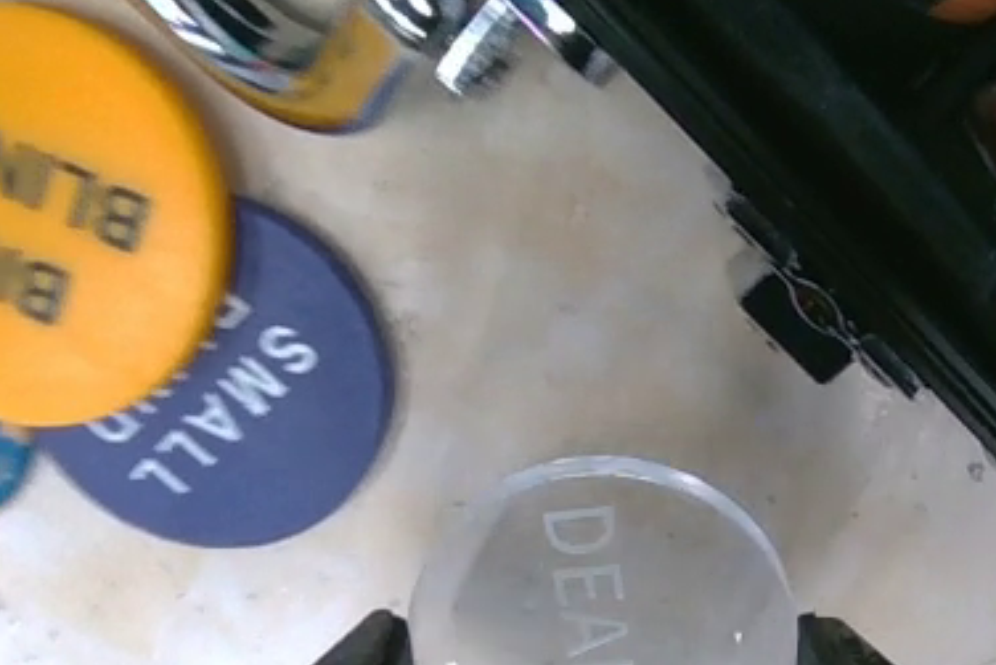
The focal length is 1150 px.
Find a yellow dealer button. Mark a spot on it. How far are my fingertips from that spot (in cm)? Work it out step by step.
Where the fingertips would meet: pixel (619, 635), depth ~ 14.9 cm
Yellow dealer button: pixel (19, 165), depth ~ 13.1 cm
Ahead = object depth - fingertip depth = 13.1 - 14.9 = -1.8 cm
Right of the fingertips ~ -6.9 cm
Down from the fingertips ~ -5.6 cm
Distance = sqrt(ahead**2 + right**2 + down**2) = sqrt((-1.8)**2 + (-6.9)**2 + (-5.6)**2) = 9.1 cm
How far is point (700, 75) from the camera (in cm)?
10.1
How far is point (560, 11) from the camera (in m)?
0.098
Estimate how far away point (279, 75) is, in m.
0.122
